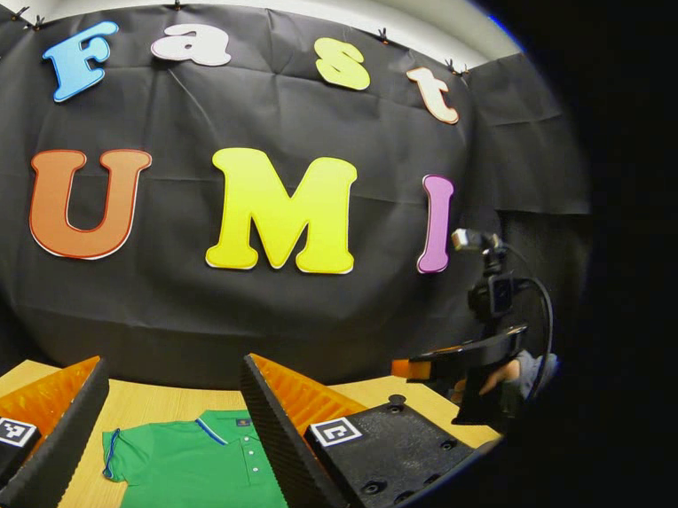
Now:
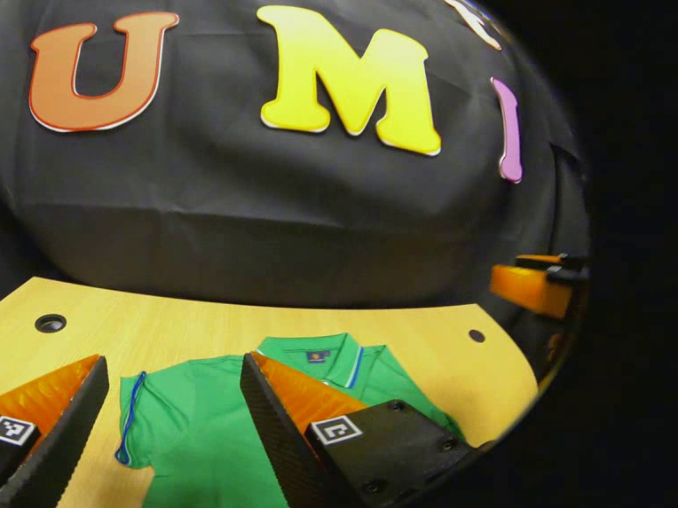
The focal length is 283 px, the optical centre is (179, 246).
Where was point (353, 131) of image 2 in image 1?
[276, 266]
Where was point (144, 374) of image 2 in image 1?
[118, 430]
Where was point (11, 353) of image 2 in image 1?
hidden
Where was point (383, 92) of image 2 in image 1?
[306, 227]
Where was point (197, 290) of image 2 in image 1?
[155, 380]
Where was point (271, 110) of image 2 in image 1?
[214, 253]
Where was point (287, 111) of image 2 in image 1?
[225, 254]
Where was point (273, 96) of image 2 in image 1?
[216, 241]
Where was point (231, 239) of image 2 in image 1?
[180, 346]
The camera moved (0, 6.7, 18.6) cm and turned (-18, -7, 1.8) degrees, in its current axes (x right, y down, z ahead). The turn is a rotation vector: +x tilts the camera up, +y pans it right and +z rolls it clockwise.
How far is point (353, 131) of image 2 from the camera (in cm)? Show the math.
Match in image 1: (276, 266)
Lens distortion: too large to triangulate
Estimated depth ≈ 35.3 cm
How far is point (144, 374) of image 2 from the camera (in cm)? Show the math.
Match in image 1: (118, 430)
Lens distortion: too large to triangulate
Estimated depth ≈ 30.7 cm
